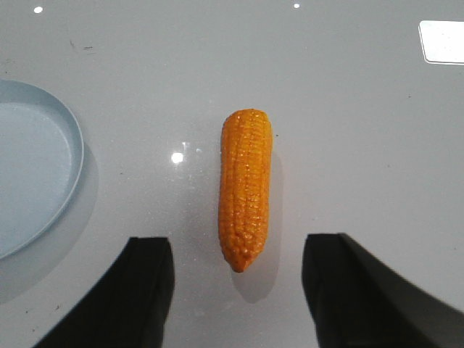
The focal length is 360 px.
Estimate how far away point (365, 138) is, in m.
0.33
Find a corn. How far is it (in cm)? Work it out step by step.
Position in the image: (247, 130)
Opposite edges: (241, 271), (248, 110)
Size in the image = sqrt((248 - 241)^2 + (271 - 110)^2) = 161 px
Physical size ≈ 13.2 cm
Depth = focal length * physical size / size in the image = 360 * 13.2 / 161 = 29.5 cm
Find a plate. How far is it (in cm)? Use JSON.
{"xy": [40, 135], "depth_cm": 35.3}
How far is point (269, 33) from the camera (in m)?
0.41
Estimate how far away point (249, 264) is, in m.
0.26
